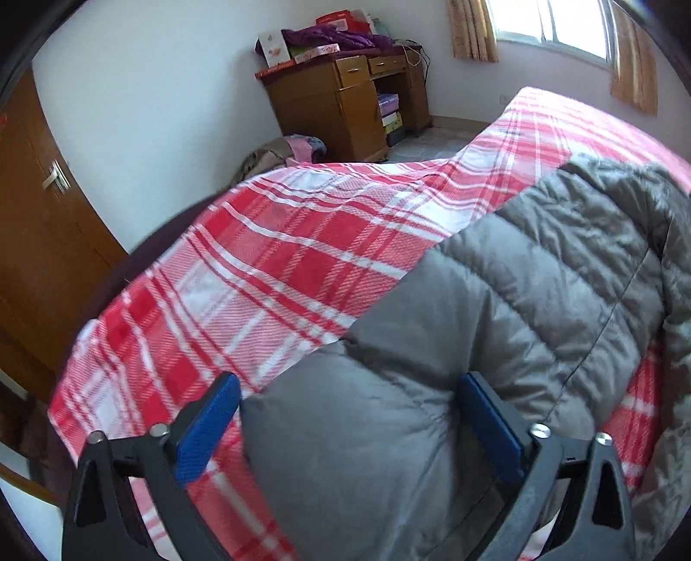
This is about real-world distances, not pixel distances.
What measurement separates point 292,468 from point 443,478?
6.1 centimetres

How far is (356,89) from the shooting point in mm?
1118

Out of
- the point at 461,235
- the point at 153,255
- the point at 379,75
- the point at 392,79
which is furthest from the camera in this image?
the point at 392,79

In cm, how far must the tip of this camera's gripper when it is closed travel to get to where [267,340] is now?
6.3

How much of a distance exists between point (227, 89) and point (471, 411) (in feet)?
5.72

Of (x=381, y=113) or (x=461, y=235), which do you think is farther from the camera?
(x=381, y=113)

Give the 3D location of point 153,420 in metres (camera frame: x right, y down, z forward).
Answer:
(-0.147, 0.093, 0.145)

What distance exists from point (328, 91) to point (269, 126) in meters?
0.52

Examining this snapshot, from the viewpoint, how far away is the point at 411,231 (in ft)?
0.60

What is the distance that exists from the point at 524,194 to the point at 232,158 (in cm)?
159.8

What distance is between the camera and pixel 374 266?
16.9cm

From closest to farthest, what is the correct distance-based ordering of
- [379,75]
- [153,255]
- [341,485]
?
[341,485], [153,255], [379,75]

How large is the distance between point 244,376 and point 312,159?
1445 mm

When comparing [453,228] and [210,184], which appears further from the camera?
[210,184]

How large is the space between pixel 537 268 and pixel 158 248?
41.3cm

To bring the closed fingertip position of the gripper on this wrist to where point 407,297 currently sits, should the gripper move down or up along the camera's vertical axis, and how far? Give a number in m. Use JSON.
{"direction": "up", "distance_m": 0.034}

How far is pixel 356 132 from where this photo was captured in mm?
1287

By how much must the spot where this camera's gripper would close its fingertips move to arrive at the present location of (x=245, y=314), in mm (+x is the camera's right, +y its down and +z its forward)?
(-75, -22, 55)

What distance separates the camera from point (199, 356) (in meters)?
0.17

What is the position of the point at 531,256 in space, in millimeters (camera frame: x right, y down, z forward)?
(114, -25, 137)

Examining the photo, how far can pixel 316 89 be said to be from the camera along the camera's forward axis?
1099 mm

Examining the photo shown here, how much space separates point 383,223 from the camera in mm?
195

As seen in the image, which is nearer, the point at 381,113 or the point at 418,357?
the point at 418,357

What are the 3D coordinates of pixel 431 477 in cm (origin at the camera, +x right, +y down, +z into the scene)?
(3.2, 7.1, 8.3)

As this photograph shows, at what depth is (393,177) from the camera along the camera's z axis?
27.3cm

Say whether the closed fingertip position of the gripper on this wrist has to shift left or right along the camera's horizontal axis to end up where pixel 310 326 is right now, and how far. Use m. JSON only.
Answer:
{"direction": "left", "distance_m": 0.023}

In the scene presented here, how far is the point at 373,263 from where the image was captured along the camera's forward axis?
170 millimetres
